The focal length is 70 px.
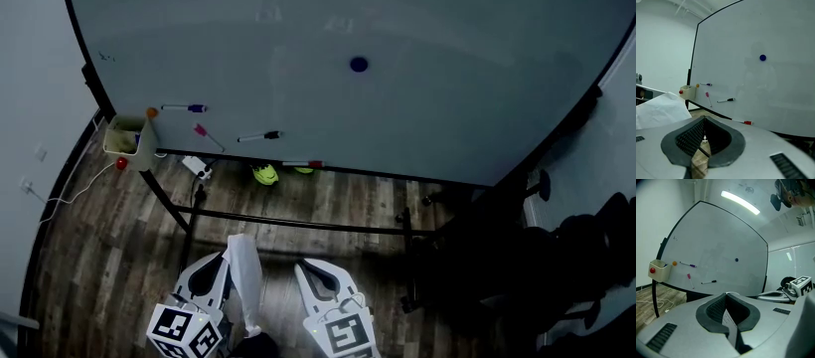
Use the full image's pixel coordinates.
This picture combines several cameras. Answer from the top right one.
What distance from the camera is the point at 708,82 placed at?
0.496 metres

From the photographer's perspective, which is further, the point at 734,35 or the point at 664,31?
the point at 664,31

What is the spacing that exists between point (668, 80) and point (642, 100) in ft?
6.397

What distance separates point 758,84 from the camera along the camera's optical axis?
1.124ft

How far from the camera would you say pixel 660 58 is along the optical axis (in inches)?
44.31

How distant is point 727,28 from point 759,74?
1.255 ft

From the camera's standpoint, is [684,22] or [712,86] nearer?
[712,86]

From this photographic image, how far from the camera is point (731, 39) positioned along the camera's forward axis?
1.290ft

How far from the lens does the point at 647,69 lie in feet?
3.066

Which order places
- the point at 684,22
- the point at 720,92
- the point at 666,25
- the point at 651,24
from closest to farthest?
the point at 720,92
the point at 651,24
the point at 666,25
the point at 684,22

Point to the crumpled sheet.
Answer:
(654, 110)

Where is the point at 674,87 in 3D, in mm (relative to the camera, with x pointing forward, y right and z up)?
(1625, -1445, 26)

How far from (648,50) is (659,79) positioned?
830mm

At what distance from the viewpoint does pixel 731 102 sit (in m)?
0.417

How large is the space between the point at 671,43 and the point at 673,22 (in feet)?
2.462

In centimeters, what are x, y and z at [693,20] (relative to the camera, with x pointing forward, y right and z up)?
(156.5, -95.4, 248.8)

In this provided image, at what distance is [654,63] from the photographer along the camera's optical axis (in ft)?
3.419

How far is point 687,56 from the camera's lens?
5.712 feet
